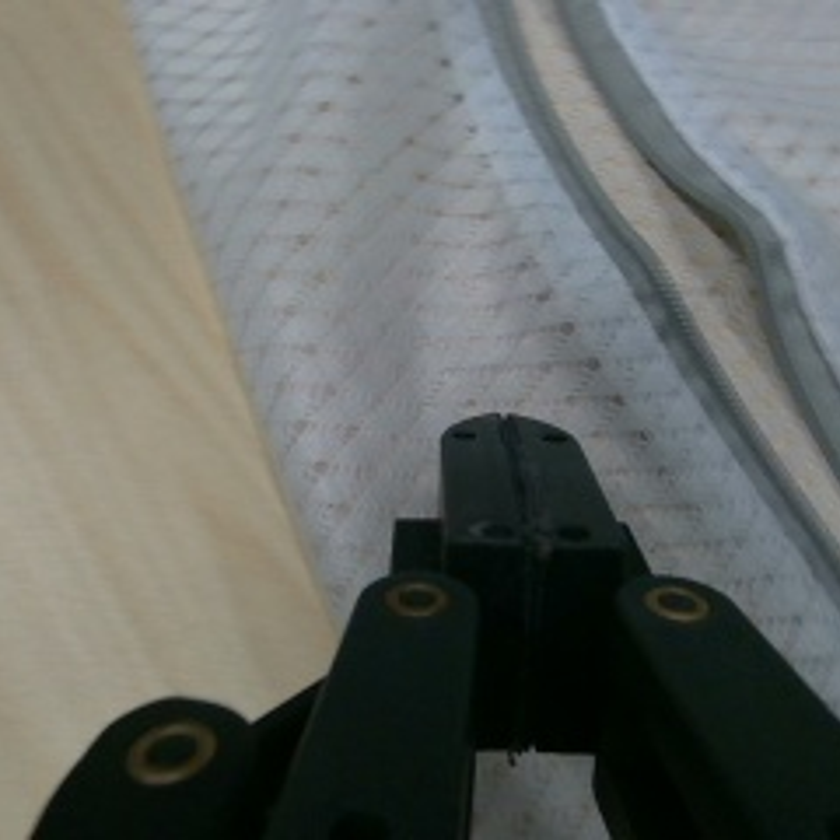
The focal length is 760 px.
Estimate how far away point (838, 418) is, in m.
0.11
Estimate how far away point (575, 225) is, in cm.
12.4
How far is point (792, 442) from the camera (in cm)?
11.5
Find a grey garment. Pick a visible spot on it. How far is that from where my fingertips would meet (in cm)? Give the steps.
Where the fingertips would meet: at (486, 464), depth ≈ 11.2 cm
Grey garment: at (428, 299), depth ≈ 12.4 cm
Ahead = object depth − fingertip depth = 12.4 − 11.2 = 1.2 cm
Right of the fingertips ≈ -0.8 cm
Down from the fingertips ≈ -2.6 cm
Distance = √(ahead² + right² + down²) = √(1.2² + (-0.8)² + (-2.6)²) = 3.0 cm
